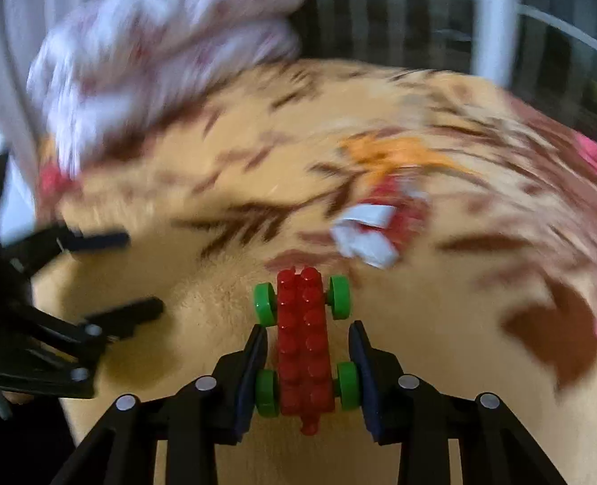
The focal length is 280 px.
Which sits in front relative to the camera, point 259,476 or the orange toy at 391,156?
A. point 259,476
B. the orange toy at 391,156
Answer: A
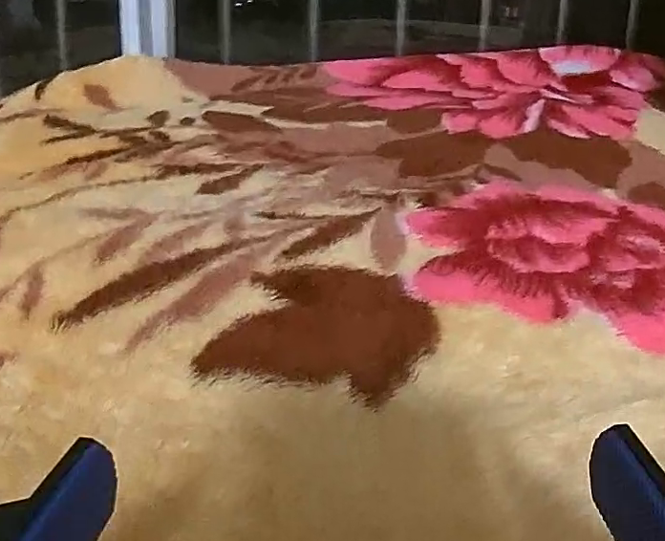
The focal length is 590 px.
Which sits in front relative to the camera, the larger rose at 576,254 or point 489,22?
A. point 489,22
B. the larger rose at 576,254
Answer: B
